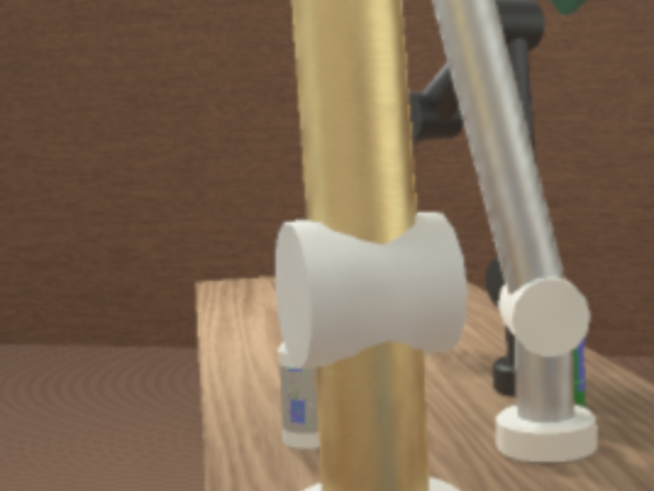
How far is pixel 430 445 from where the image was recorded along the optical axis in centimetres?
104.5

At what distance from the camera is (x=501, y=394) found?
47.87 inches

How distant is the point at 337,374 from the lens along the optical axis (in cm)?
75.9

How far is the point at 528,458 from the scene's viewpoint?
0.969m

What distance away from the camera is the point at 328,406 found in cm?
77.1

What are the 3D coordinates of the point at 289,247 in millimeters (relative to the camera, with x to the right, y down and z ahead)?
(-27, 2, 767)

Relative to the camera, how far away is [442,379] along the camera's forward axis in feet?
4.269

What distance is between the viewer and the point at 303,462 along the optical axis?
1017 millimetres

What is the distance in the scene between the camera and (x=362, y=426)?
2.480 ft

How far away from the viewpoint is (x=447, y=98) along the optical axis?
1257 millimetres
